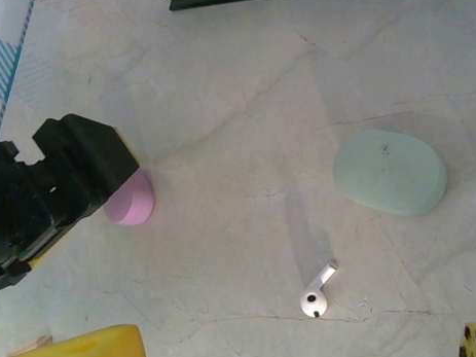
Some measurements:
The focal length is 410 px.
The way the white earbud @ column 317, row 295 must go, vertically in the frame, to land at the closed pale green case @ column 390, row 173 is up.
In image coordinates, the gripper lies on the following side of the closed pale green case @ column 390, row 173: left.
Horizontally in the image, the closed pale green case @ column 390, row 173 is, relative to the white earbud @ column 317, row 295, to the right.
